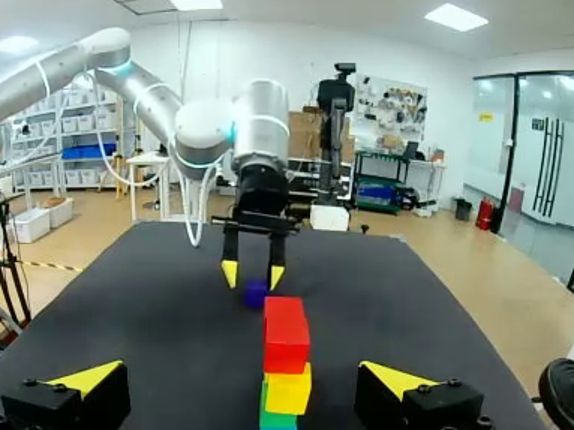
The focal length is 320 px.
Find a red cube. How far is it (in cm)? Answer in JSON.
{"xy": [285, 322], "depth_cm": 22.8}
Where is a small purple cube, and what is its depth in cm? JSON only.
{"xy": [255, 289], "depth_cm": 45.1}
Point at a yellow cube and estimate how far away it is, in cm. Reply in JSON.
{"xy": [289, 390], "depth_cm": 20.8}
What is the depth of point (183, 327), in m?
0.402
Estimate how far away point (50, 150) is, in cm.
391.9
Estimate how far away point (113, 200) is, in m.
3.824
